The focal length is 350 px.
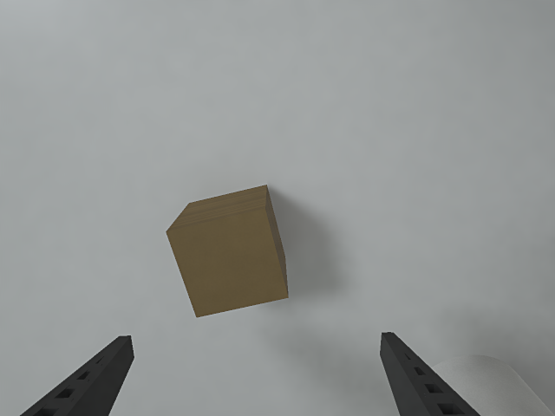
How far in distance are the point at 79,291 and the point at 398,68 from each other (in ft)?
0.641

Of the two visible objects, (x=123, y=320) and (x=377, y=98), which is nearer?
(x=377, y=98)

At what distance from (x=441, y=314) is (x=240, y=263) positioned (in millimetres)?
125

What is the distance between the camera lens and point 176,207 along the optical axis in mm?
177

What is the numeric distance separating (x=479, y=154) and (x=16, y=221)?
0.755 ft

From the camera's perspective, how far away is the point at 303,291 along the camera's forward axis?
0.628 feet

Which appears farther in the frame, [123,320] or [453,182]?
[123,320]

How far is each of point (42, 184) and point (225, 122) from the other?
0.310ft

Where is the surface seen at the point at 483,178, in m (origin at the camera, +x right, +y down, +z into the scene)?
(0.101, -0.015, 0.174)

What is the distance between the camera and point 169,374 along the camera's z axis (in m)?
0.206

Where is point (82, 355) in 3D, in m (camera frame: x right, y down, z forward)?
(-0.111, 0.084, 0.202)

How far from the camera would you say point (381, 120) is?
165mm

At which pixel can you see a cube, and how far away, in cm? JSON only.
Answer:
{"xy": [230, 251], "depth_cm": 14.1}

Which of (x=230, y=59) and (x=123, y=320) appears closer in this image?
(x=230, y=59)

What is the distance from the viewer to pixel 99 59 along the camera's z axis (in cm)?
15.6

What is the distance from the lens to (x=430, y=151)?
170 mm

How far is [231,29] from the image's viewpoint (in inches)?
6.03

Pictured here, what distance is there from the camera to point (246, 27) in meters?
0.153
